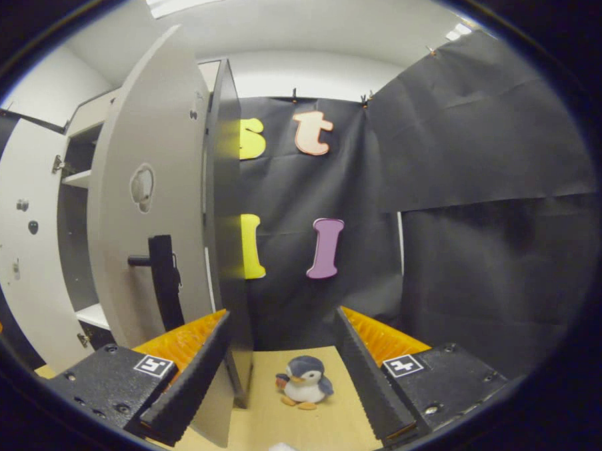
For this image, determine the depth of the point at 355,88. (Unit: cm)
97.7

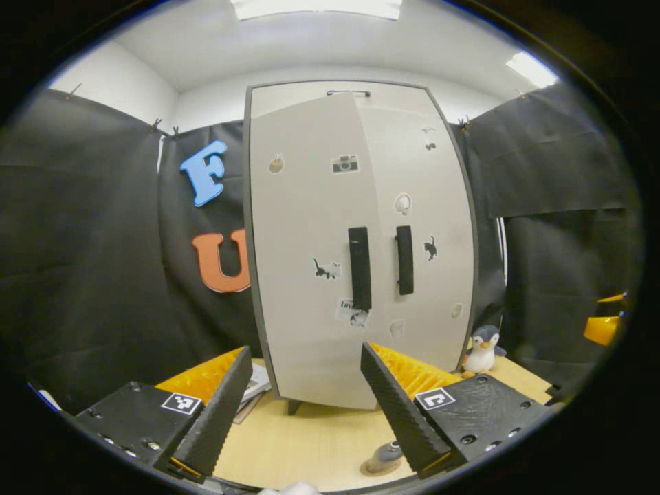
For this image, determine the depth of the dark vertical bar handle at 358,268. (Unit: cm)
34.7

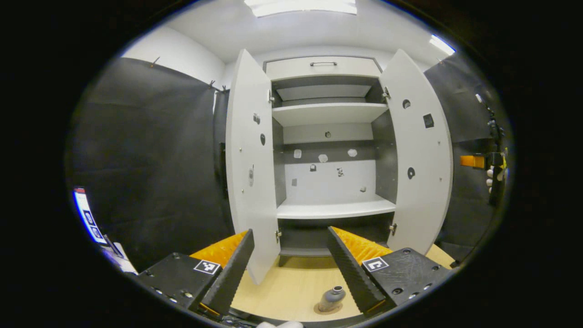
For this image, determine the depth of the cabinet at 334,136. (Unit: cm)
68.2

